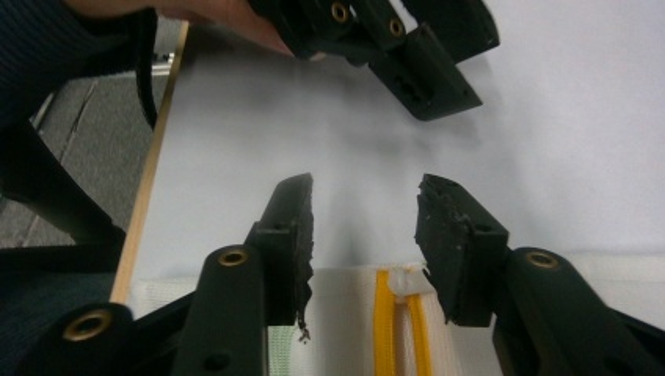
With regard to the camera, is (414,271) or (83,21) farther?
(83,21)

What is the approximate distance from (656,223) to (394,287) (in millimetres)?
107

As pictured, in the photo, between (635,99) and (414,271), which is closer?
(414,271)

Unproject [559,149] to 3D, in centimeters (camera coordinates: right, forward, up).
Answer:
(10.1, 15.1, 1.7)

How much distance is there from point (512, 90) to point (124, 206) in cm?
100.9

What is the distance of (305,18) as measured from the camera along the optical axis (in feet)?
0.352

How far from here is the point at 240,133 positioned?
0.534 ft

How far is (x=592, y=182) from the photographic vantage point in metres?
0.142

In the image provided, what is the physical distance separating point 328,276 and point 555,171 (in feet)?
0.350

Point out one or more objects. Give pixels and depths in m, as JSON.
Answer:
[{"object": "yellow zipper", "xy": [385, 321], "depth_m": 0.113}]

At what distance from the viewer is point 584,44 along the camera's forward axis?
0.182 m

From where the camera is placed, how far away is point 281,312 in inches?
3.00

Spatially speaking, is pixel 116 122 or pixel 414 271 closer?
pixel 414 271

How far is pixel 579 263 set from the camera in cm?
12.5

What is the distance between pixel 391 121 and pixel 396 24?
63 mm

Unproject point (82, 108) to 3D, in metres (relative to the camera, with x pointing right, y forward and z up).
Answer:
(-0.819, 1.110, 0.259)

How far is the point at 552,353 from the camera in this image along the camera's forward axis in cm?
5.0

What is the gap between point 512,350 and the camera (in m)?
0.065
